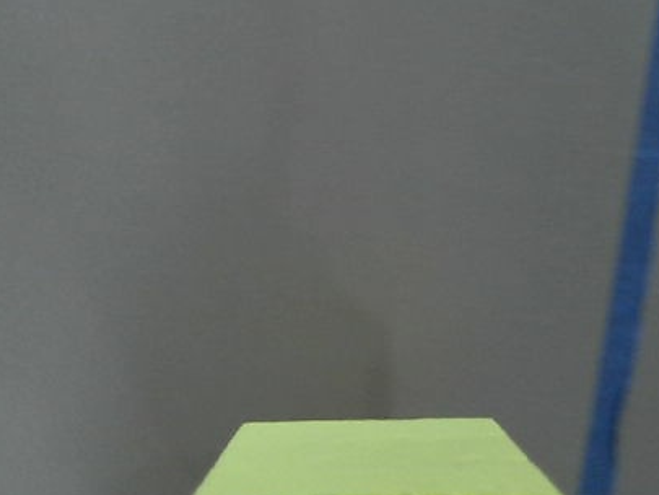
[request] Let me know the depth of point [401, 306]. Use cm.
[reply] About 22.6 cm from the camera.
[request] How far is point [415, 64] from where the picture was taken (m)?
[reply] 0.226 m, roughly.
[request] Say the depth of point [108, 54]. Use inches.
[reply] It's 8.9 in away.
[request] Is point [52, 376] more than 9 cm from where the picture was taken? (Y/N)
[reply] Y
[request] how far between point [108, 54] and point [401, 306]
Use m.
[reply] I get 0.117 m.
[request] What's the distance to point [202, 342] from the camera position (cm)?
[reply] About 22.6 cm.
